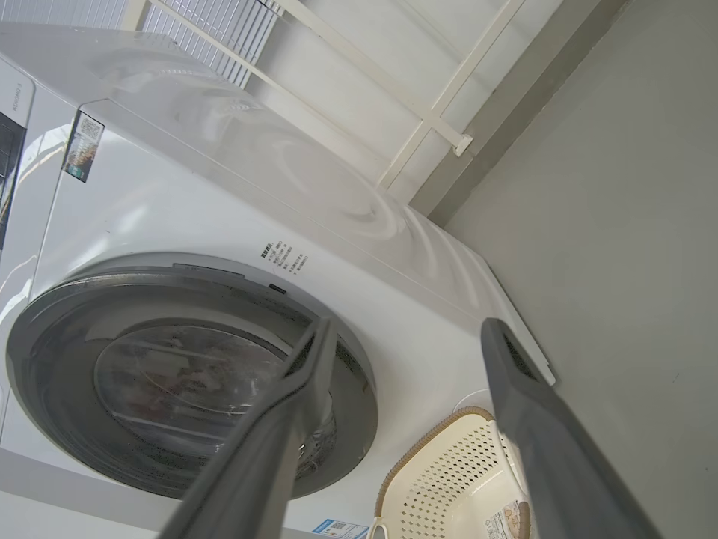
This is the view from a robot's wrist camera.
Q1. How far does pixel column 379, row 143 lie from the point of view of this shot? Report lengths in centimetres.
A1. The camera is 112.3 cm from pixel column 379, row 143.

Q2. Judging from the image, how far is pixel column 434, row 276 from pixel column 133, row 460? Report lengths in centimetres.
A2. The distance is about 51.7 cm.

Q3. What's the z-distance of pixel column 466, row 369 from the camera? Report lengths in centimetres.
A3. Roughly 49.4 cm.

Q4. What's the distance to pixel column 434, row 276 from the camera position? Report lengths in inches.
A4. Approximately 20.2 in.

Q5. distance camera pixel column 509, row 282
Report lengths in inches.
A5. It's roughly 28.7 in from the lens.

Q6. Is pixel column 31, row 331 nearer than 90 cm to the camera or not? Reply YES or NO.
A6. YES

